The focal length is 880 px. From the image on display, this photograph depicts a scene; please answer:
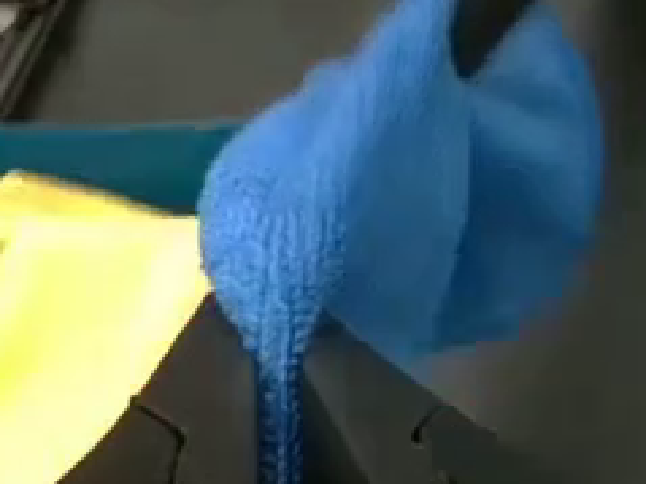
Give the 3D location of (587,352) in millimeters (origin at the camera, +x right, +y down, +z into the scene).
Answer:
(94, 40, 339)

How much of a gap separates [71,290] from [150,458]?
0.830ft

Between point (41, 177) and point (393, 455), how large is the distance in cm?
31.7

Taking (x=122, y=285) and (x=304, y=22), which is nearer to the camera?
(x=122, y=285)

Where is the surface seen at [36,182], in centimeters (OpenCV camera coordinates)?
(-12.0, -2.5, 35.3)

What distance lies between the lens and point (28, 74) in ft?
1.52

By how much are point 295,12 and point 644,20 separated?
6.85 inches

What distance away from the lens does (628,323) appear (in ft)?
1.14

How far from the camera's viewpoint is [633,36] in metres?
0.44

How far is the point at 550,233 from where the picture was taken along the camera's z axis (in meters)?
0.18

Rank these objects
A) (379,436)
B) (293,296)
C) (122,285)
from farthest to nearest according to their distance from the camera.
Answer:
(122,285) → (293,296) → (379,436)

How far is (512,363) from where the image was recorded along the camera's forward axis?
33.9 centimetres

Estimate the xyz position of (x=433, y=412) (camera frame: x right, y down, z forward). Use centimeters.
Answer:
(0.9, 1.4, 7.6)

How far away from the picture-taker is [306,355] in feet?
0.29

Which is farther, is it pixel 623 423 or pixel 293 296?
pixel 623 423

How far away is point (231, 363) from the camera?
8.4cm

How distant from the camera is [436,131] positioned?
14.2 cm

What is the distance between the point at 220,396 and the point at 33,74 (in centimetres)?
43.2

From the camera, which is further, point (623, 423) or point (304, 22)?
point (304, 22)

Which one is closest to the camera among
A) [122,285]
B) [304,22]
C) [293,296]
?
[293,296]

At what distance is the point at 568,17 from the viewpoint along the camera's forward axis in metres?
0.45

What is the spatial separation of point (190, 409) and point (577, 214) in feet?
0.43

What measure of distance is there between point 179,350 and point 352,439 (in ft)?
0.08
